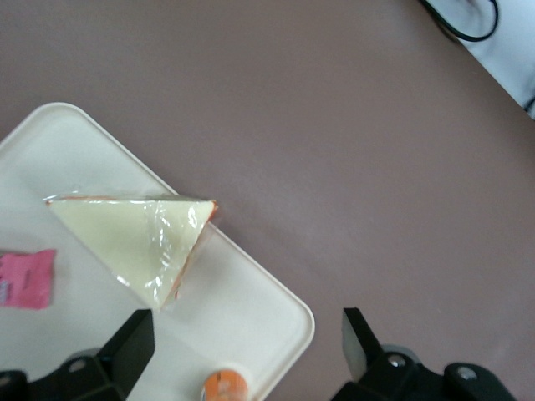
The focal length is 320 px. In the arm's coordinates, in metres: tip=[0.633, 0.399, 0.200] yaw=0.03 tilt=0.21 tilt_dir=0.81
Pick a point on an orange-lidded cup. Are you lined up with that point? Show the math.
Orange-lidded cup: at (226, 388)
Spot straight below the gripper: (235, 252)
Error right in the picture ≈ -0.013 m
Error up in the picture ≈ -0.141 m
Picture right, in the arm's axes = (cos(yaw), sin(yaw)) = (cos(0.03), sin(0.03)) = (1.000, 0.030)
Picture up, in the arm's axes = (-sin(yaw), cos(yaw)) = (-0.030, 1.000)
Move = error right × picture right + error up × picture up = -0.013 × (1.000, 0.030) + (-0.141) × (-0.030, 1.000) = (-0.009, -0.141) m
Goal = tip + move = (0.633, 0.399) + (-0.009, -0.141) = (0.624, 0.258) m
Length of the move = √((-0.009)² + (-0.141)²) = 0.141 m
Lined up (within 0.02 m)? 0.141 ≥ 0.02, so no
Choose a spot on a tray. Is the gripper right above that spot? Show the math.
Tray: at (251, 285)
Spot straight below the gripper: (235, 252)
Error right in the picture ≈ 0.017 m
Error up in the picture ≈ -0.037 m
Picture right, in the arm's axes = (cos(yaw), sin(yaw)) = (cos(0.03), sin(0.03)) = (1.000, 0.030)
Picture up, in the arm's axes = (-sin(yaw), cos(yaw)) = (-0.030, 1.000)
Move = error right × picture right + error up × picture up = 0.017 × (1.000, 0.030) + (-0.037) × (-0.030, 1.000) = (0.018, -0.036) m
Goal = tip + move = (0.633, 0.399) + (0.018, -0.036) = (0.651, 0.363) m
Length of the move = √(0.018² + (-0.036)²) = 0.040 m
Lined up (within 0.02 m)? 0.040 ≥ 0.02, so no
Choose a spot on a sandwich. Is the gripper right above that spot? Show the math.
Sandwich: at (138, 242)
Spot straight below the gripper: (235, 252)
Error right in the picture ≈ -0.092 m
Error up in the picture ≈ 0.020 m
Picture right, in the arm's axes = (cos(yaw), sin(yaw)) = (cos(0.03), sin(0.03)) = (1.000, 0.030)
Picture up, in the arm's axes = (-sin(yaw), cos(yaw)) = (-0.030, 1.000)
Move = error right × picture right + error up × picture up = -0.092 × (1.000, 0.030) + 0.020 × (-0.030, 1.000) = (-0.093, 0.017) m
Goal = tip + move = (0.633, 0.399) + (-0.093, 0.017) = (0.540, 0.416) m
Length of the move = √((-0.093)² + 0.017²) = 0.095 m
Lined up (within 0.02 m)? 0.095 ≥ 0.02, so no
